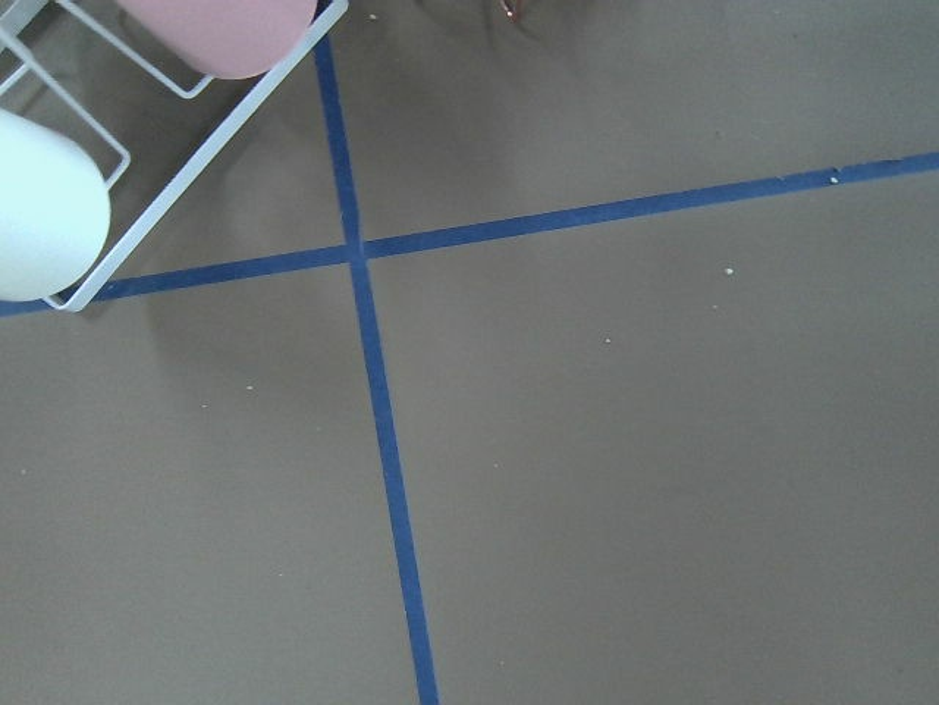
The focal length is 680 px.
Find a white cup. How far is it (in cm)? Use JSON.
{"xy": [53, 191], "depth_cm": 25.1}
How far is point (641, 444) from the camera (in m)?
0.36
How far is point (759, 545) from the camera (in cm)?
36.1
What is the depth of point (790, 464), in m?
0.36
